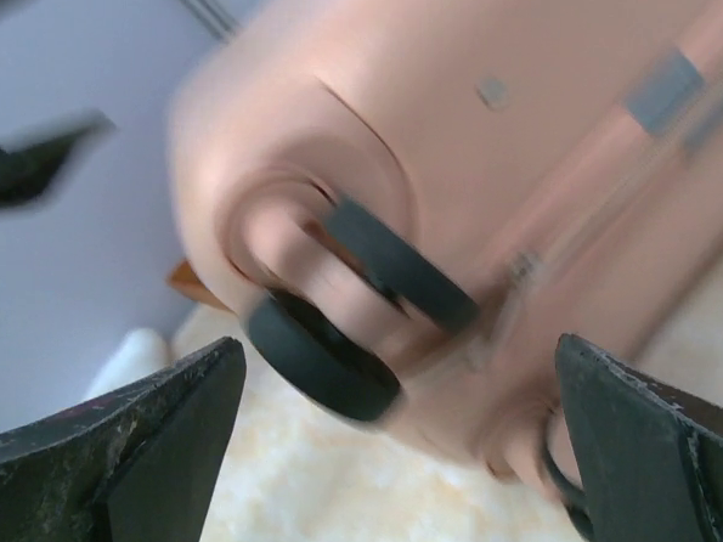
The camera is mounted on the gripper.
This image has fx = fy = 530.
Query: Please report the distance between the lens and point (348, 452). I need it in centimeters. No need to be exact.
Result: Close to 38 cm.
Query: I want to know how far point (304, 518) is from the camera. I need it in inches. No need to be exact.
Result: Looks like 14 in.
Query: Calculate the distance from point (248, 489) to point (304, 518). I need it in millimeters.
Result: approx 85 mm
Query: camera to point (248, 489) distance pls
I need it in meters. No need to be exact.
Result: 0.43 m or so.
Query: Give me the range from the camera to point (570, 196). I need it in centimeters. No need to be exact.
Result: Looks like 21 cm.
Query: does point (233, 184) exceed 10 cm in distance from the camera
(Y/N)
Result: Y
